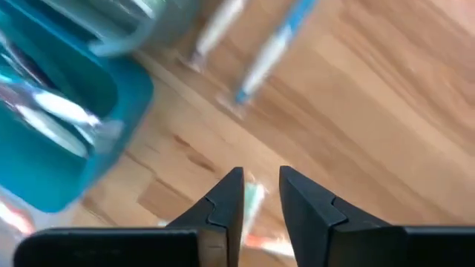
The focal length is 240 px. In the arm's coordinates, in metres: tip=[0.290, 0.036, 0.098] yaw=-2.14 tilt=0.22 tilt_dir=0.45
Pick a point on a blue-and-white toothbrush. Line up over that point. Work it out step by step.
Blue-and-white toothbrush: pixel (276, 47)
Where the gripper would land: (277, 126)
Gap right in the image ≈ -0.003 m
Gap up in the image ≈ 0.064 m
Image right, in the arm's axes = (cos(yaw), sin(yaw)) = (cos(-2.14), sin(-2.14)) = (-0.539, -0.842)
Image up, in the arm's axes = (-sin(yaw), cos(yaw)) = (0.842, -0.539)
Move = gap right × image right + gap up × image up = -0.003 × (-0.539, -0.842) + 0.064 × (0.842, -0.539) = (0.056, -0.032) m
Target = tip + move = (0.290, 0.036) + (0.056, -0.032) = (0.346, 0.004) m
Distance to move = √(0.056² + (-0.032)²) = 0.064 m
Lined up already (within 0.02 m)? 0.064 ≥ 0.02, so no
